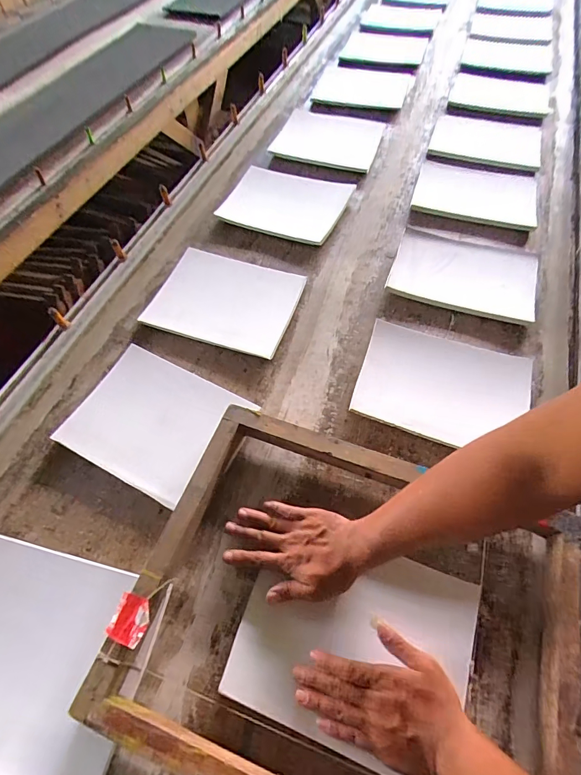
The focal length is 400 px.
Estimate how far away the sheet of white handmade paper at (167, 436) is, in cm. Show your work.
Edges: (52, 437), (258, 407)
Physical span: about 34.0 cm
Span in the image = sqrt((258 - 52)^2 + (437 - 407)^2) = 208 px
Depth = focal length * physical span / span in the image = 400 * 34.0 / 208 = 65.4 cm
